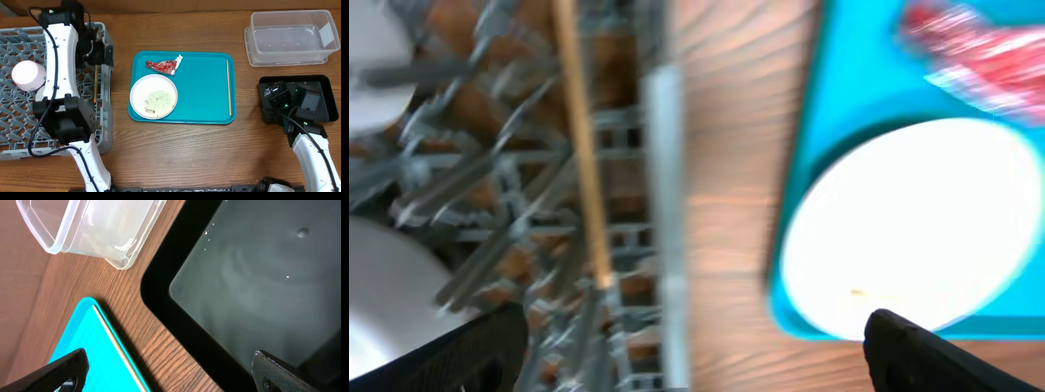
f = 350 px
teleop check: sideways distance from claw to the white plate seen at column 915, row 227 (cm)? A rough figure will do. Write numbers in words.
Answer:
Right seventeen centimetres
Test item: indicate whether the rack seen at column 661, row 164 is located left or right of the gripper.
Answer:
Left
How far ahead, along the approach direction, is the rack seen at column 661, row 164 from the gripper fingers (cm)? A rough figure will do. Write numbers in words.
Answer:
Six centimetres
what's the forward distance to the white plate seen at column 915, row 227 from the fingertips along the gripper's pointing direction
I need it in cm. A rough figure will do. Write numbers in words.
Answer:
Seventeen centimetres
